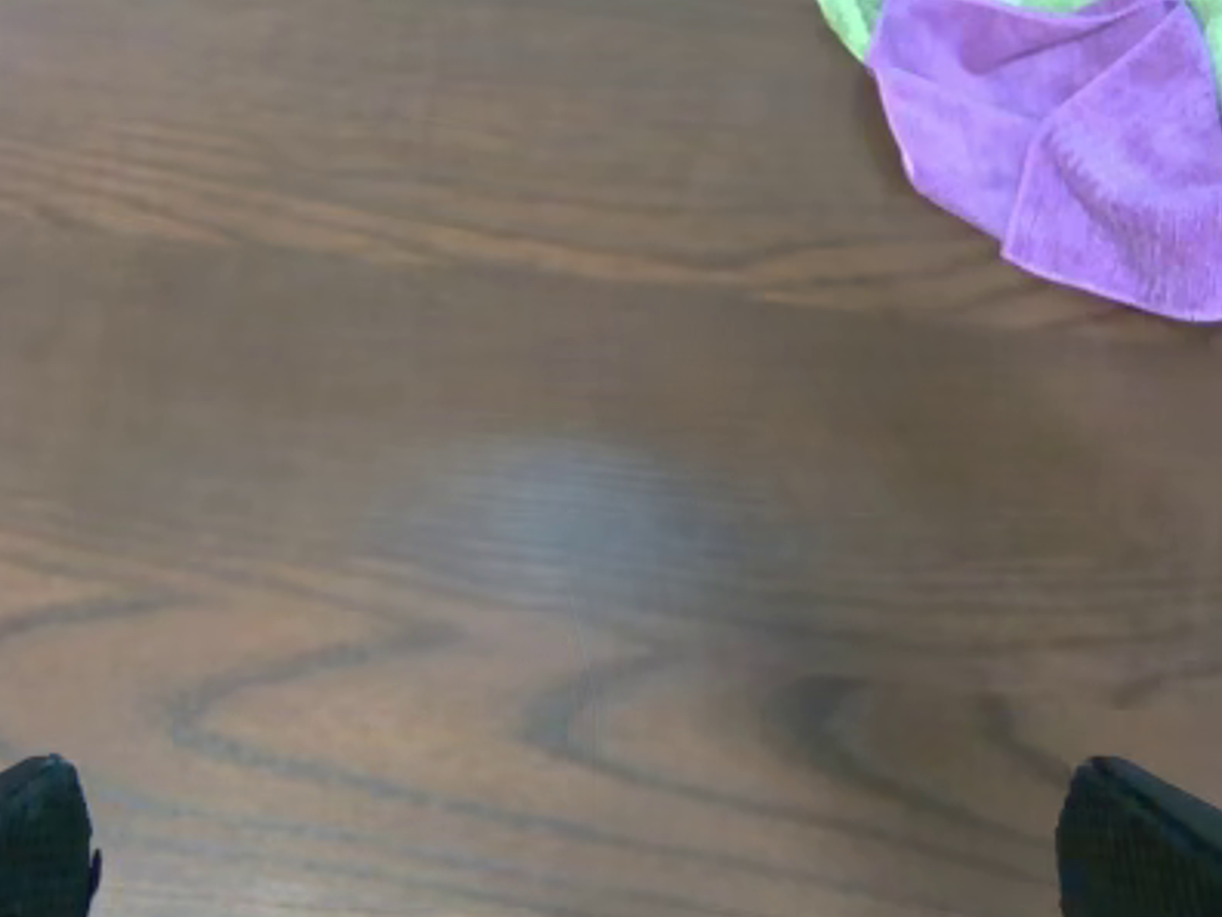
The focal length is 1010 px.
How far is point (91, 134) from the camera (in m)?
0.512
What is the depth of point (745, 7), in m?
0.575
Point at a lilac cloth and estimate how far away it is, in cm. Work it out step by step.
Pixel: (1050, 106)
Edge pixels: (963, 219), (1214, 87)
Span in pixels = sqrt((1214 - 963)^2 + (219 - 87)^2) = 284 px
Actual span ≈ 13.2 cm
Depth = focal length * actual span / span in pixels = 1010 * 13.2 / 284 = 46.9 cm
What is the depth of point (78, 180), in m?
0.497
